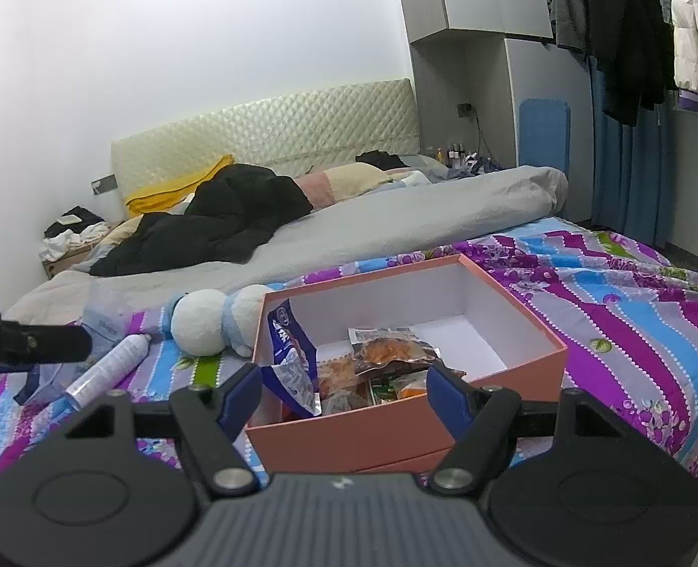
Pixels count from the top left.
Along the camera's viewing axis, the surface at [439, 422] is 33.7 centimeters out.
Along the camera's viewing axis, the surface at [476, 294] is 56.8 centimeters out.
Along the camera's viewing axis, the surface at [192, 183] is 176.7 centimeters out.
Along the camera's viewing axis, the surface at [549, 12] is 153.0 centimeters out.
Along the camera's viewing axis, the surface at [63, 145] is 169.6 centimeters out.
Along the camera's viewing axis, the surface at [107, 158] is 181.4 centimeters out.
